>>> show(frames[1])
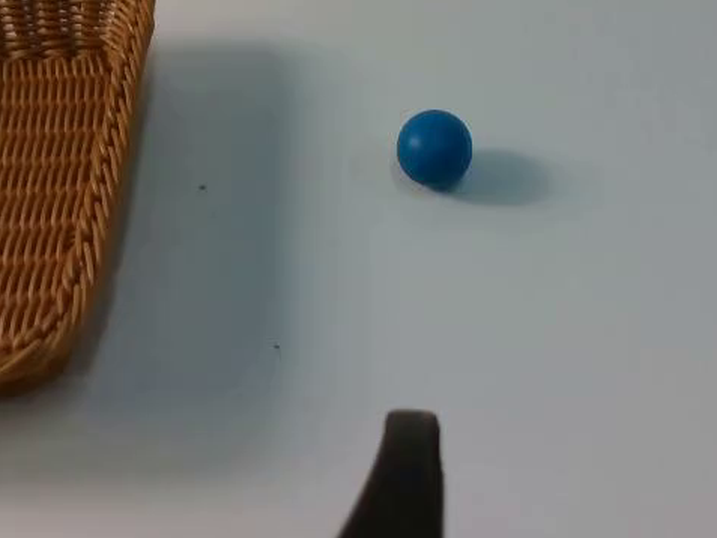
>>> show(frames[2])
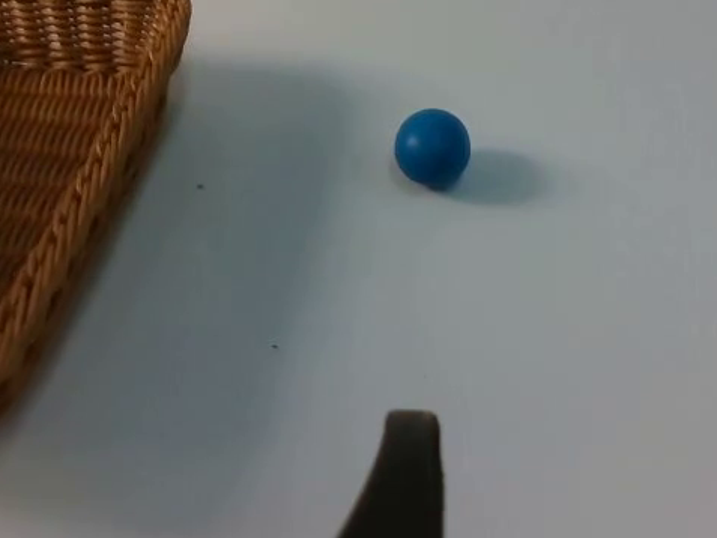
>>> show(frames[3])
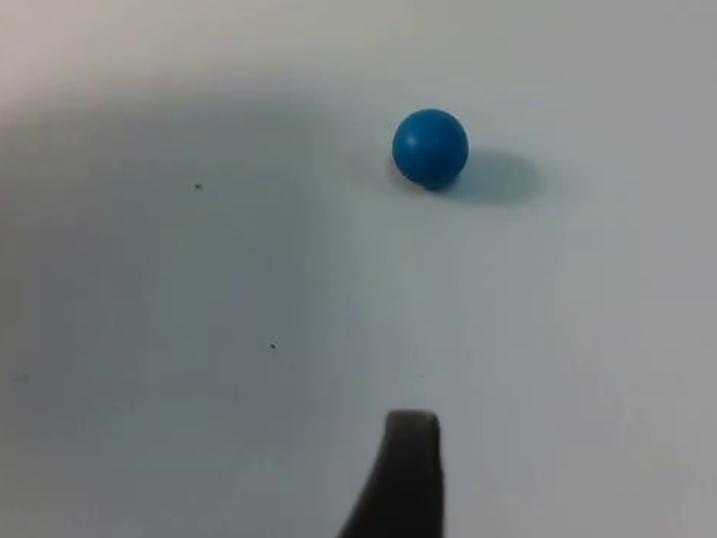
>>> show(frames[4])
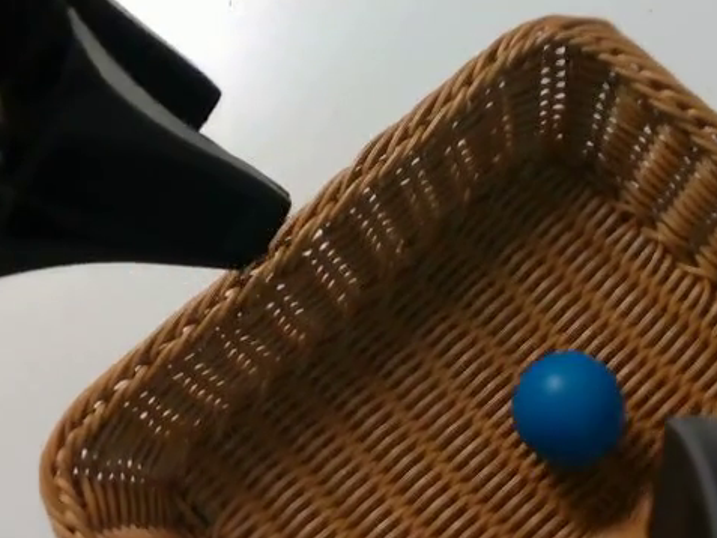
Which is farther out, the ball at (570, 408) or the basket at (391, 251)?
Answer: The basket.
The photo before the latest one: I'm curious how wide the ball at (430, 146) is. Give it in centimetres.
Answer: Approximately 4.3 cm.
